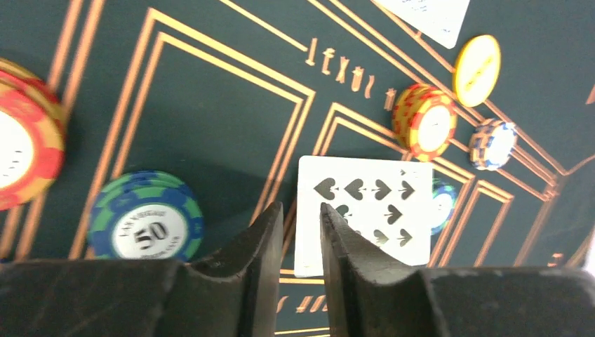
How far does the red chip at pixel <21, 151> sit to either side of the jaws?
[a] 8.0 cm left [b] 8.0 cm right
Answer:
[a] 8.0 cm left
